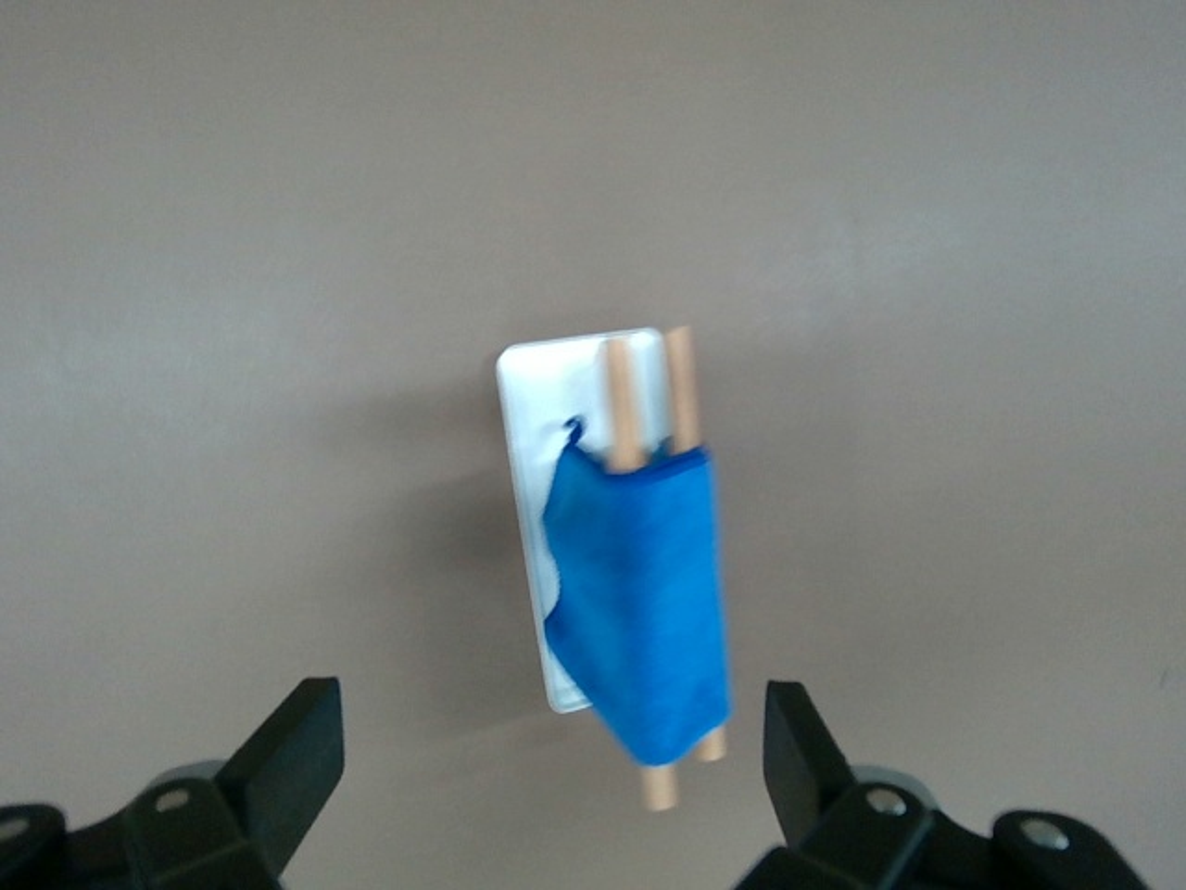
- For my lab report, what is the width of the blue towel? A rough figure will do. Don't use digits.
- nine centimetres
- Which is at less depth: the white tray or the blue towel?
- the blue towel
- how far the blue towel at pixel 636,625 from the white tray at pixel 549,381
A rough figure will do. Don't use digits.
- seventeen centimetres
